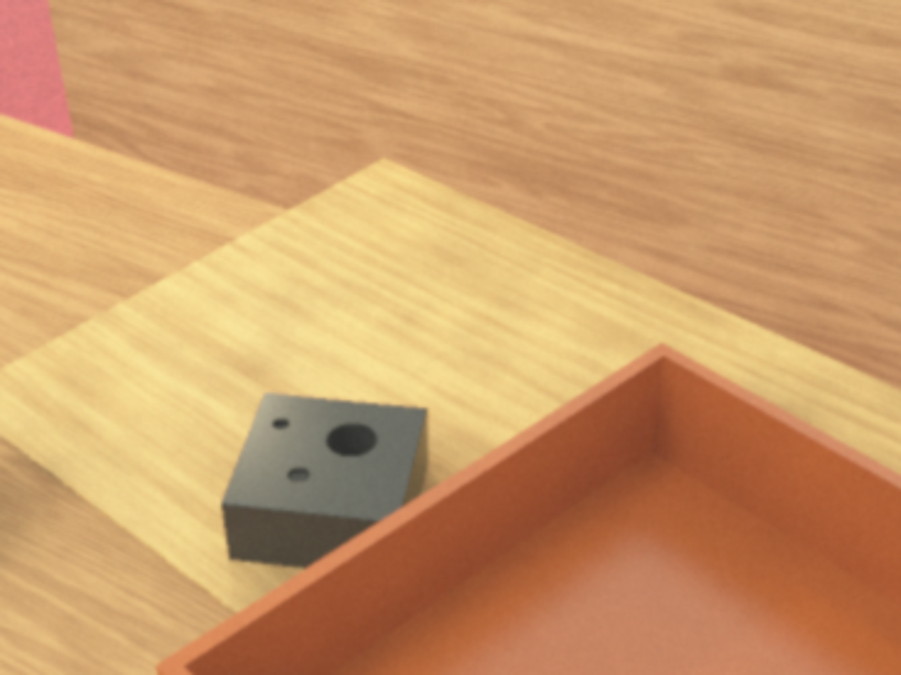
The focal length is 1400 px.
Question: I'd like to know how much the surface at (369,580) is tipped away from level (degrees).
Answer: 90 degrees.

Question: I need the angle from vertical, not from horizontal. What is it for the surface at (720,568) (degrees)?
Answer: 90 degrees.

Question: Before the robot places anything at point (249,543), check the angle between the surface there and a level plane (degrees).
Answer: 90 degrees.

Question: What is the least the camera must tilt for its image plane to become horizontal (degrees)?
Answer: 53 degrees.

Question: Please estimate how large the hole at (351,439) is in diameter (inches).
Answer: 0.9 inches.

